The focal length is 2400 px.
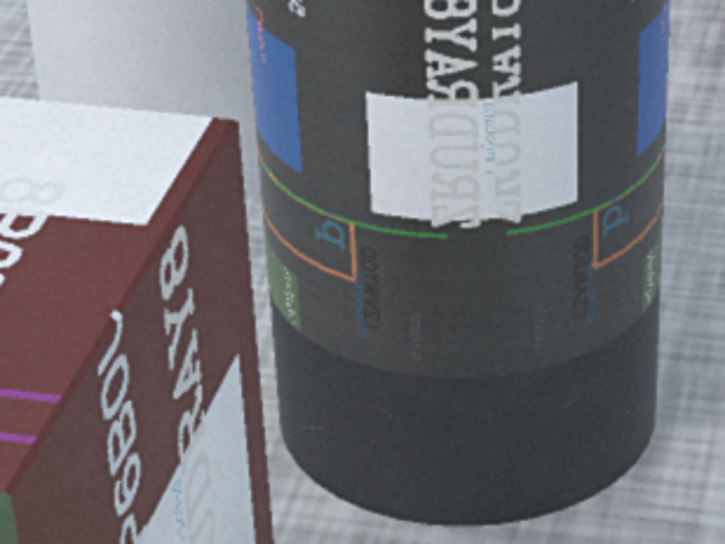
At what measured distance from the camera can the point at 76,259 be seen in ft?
1.043

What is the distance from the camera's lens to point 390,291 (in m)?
0.493

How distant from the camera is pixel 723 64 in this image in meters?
0.696

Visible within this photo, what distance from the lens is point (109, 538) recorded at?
0.311 metres

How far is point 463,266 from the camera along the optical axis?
486mm

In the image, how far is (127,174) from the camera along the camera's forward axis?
0.336 metres

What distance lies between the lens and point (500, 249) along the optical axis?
484mm

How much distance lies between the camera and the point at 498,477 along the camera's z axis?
1.690 feet

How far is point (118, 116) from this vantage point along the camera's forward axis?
35.0 centimetres
